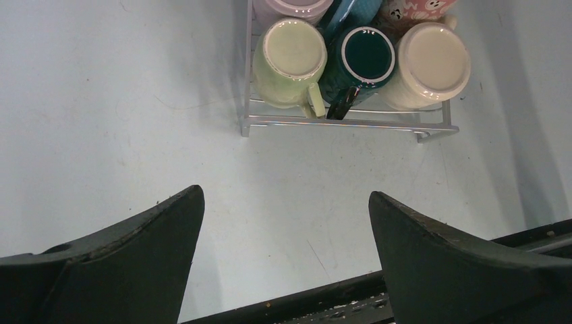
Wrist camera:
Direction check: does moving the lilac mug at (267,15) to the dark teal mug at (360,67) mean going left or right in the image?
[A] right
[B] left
[A]
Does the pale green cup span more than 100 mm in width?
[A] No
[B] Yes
[A]
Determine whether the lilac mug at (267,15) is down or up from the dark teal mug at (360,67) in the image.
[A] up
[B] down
[A]
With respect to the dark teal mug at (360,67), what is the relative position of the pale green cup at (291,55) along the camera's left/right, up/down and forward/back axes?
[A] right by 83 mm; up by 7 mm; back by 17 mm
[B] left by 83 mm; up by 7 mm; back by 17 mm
[B]
